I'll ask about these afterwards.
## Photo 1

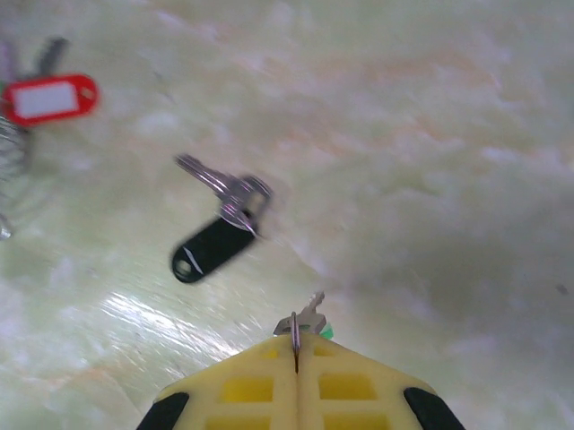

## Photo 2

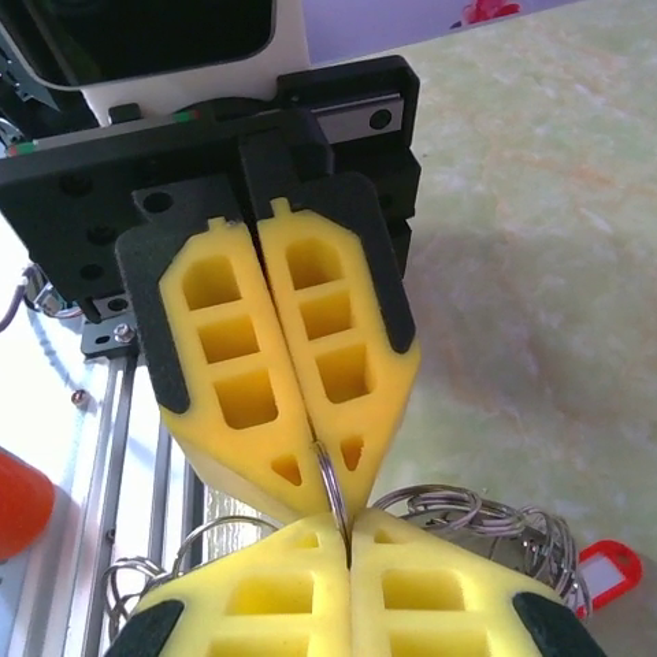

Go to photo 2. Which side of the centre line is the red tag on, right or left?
Right
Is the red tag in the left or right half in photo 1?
Left
